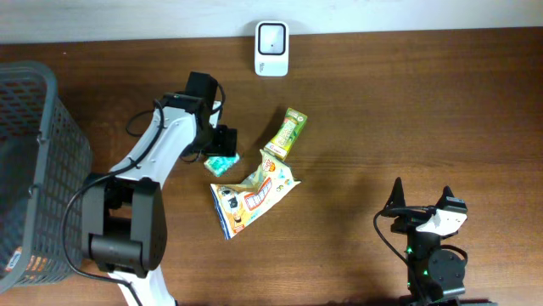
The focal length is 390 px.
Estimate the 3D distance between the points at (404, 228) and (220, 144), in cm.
40.0
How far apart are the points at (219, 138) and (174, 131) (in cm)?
24.4
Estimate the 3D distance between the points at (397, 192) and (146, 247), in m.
0.462
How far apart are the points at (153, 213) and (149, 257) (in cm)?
5.8
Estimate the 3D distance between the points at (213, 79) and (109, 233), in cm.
37.0
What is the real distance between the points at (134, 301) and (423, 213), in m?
0.508
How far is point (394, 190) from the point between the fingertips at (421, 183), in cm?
5.8
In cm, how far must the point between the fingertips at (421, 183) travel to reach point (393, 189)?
5.9
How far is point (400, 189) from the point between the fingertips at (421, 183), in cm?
6.4
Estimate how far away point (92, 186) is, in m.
0.473
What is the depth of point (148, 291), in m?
0.569
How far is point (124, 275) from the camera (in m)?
0.528
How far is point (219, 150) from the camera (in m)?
0.814
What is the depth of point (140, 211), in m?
0.472
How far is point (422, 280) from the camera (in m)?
0.630
